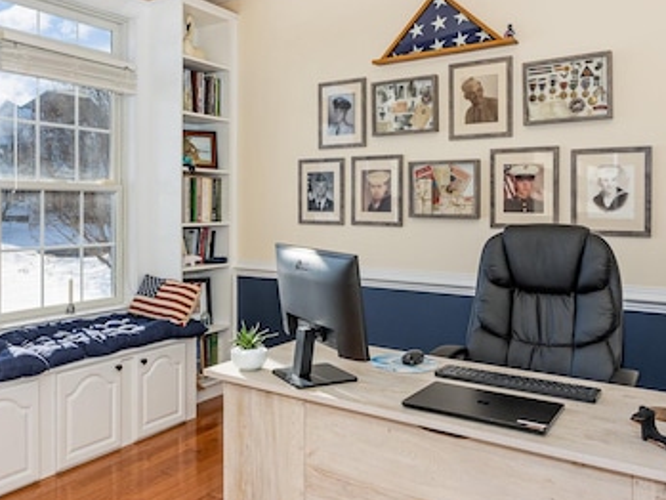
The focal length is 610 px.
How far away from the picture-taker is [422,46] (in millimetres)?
3320

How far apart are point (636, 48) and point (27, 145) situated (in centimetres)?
305

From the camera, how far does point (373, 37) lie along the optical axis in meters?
3.51

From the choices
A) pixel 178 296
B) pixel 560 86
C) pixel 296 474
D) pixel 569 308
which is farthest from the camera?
pixel 178 296

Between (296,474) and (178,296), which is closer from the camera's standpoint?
(296,474)

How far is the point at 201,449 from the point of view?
3264 millimetres

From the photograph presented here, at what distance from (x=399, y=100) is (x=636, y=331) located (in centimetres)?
163

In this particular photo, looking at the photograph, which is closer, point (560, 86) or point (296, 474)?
point (296, 474)

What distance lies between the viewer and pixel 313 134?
376 cm

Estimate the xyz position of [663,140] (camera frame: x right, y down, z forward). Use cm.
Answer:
(145, -49, 283)

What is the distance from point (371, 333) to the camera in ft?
12.0

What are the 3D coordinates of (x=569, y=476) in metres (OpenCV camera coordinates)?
(0.54, 0.52, 1.52)

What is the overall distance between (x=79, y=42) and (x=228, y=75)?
39.0 inches

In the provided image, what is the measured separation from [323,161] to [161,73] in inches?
45.0

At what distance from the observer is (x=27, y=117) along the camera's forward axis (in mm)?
3128

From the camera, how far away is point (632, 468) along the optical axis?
140 centimetres

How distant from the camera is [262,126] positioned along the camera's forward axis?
3.98 meters

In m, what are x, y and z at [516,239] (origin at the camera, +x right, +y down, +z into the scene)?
(0.71, -0.05, 2.49)

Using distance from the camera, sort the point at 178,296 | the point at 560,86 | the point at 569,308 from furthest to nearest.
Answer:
the point at 178,296, the point at 560,86, the point at 569,308

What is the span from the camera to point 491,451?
161cm

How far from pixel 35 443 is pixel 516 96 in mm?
2854

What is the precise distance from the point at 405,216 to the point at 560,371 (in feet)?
4.43

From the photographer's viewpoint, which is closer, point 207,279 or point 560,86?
point 560,86
